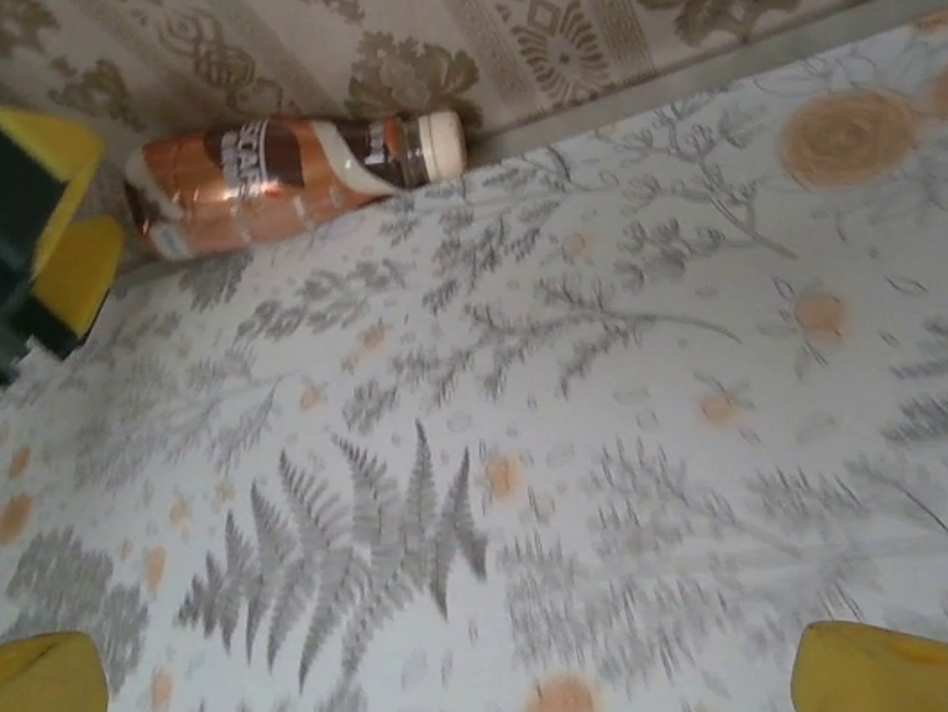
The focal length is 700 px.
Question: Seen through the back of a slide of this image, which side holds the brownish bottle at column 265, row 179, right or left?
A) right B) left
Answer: A)

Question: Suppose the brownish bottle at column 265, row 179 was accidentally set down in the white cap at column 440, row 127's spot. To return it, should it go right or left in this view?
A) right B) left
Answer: B)

